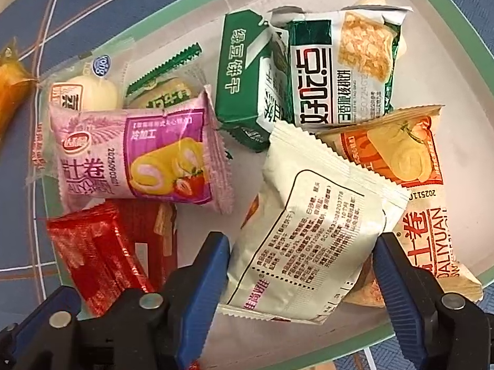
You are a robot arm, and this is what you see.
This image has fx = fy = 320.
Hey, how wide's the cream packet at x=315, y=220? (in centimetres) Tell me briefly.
4.7cm or so.

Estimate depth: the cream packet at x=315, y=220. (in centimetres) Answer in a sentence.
I'd say 11.0cm.

